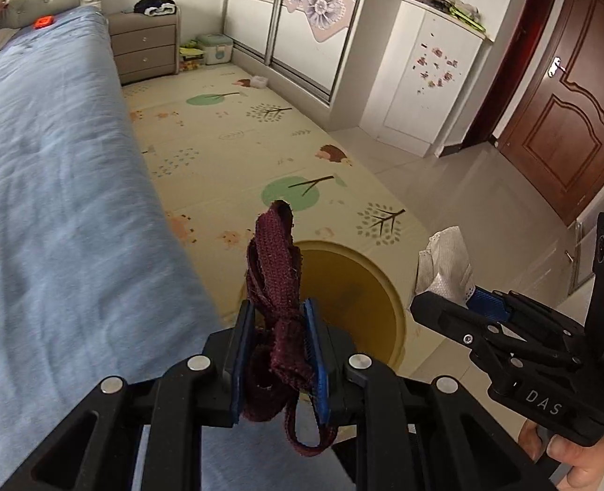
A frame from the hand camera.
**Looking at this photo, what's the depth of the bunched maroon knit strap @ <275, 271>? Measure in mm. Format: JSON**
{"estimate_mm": 119}

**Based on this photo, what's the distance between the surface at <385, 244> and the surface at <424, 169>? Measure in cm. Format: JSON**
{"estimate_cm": 65.3}

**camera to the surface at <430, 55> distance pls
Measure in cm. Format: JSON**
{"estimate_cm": 95.0}

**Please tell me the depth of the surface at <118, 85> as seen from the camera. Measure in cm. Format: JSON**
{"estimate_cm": 35.9}

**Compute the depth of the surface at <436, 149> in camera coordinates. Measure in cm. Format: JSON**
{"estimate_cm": 139.5}

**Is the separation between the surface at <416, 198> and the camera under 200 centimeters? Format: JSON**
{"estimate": true}

